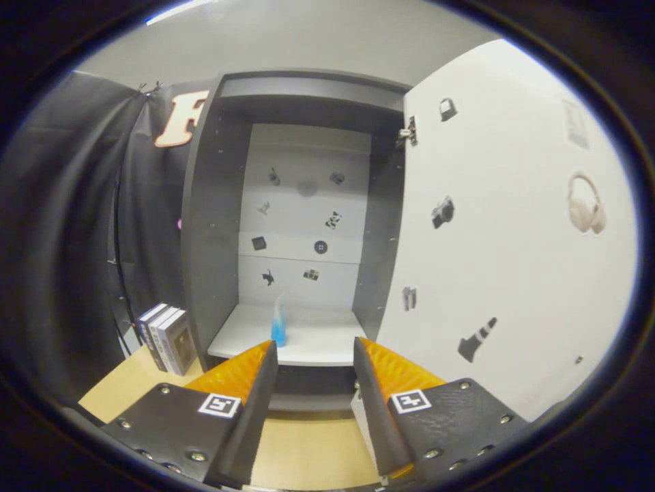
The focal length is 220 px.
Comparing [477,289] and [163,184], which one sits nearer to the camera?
[477,289]

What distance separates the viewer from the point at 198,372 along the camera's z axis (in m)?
0.538

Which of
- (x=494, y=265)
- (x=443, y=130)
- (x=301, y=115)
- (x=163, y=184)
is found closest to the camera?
(x=494, y=265)

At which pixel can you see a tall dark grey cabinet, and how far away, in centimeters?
(202,226), 33.7 centimeters

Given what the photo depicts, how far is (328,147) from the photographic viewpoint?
23.44 inches

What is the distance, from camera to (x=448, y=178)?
0.239 m

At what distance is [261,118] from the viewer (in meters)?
0.485

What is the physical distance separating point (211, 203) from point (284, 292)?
359 mm

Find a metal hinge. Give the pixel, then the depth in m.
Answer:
(408,132), 0.330 m

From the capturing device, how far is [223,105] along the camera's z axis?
32.0 cm

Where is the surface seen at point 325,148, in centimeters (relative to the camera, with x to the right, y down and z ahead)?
(-0.2, -32.5, 59.5)

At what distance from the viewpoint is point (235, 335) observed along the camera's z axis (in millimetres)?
406

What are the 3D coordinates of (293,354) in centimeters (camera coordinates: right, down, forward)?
(-6.2, 23.7, 37.6)

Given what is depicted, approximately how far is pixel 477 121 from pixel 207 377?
0.339 metres

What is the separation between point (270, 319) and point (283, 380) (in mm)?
207

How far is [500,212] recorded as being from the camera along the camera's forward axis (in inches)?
6.28

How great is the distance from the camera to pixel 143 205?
571 mm

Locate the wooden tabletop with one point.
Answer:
(304,451)

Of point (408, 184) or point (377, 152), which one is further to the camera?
point (377, 152)

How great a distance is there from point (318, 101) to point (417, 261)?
0.377m
